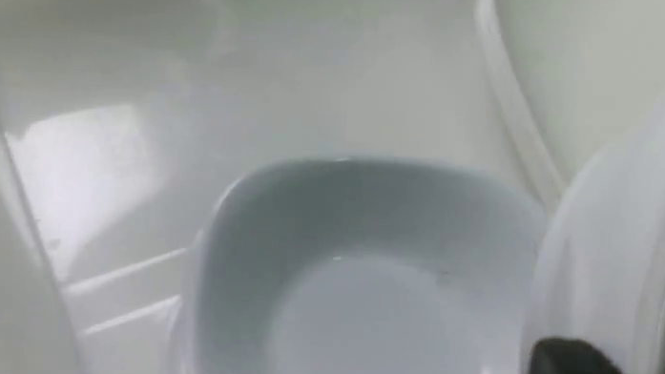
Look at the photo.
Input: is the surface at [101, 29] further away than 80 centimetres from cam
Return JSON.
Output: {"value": false}
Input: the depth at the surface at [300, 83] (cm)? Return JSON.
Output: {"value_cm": 39.0}
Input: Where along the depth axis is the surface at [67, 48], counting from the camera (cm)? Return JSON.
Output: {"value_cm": 38.6}
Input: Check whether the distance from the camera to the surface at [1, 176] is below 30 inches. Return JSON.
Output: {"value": true}
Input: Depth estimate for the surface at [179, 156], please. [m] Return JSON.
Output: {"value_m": 0.365}
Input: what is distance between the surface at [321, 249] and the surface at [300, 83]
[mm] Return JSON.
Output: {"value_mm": 114}
